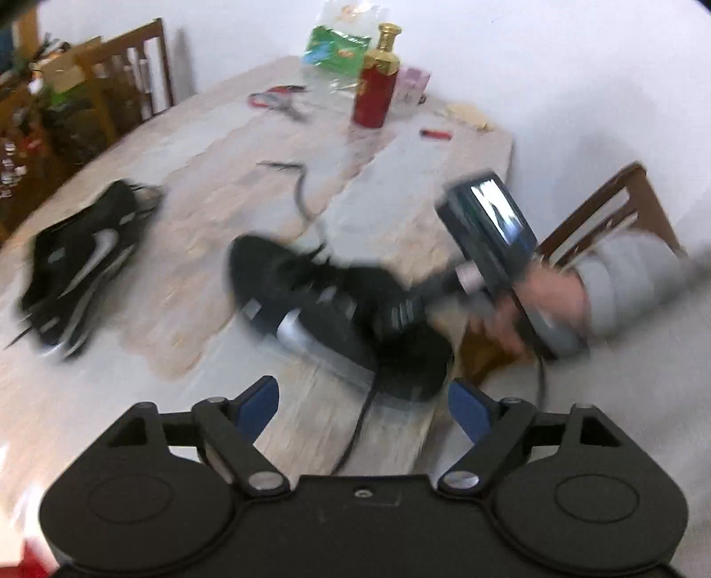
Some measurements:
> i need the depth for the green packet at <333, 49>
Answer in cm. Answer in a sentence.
Seen from the camera, the green packet at <333, 49> lies at a depth of 79.3 centimetres.
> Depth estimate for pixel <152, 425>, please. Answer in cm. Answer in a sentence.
Pixel <152, 425> is at a depth of 7.3 centimetres.
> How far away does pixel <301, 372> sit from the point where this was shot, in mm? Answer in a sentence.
The z-distance from the camera to pixel <301, 372> is 354 millimetres.
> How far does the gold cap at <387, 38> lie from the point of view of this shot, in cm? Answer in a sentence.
The camera sees the gold cap at <387, 38> at a depth of 50.3 centimetres.
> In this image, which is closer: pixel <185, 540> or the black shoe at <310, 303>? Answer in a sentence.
Comparing pixel <185, 540> and the black shoe at <310, 303>, the smaller distance from the camera belongs to pixel <185, 540>.
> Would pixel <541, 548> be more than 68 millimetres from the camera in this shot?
No
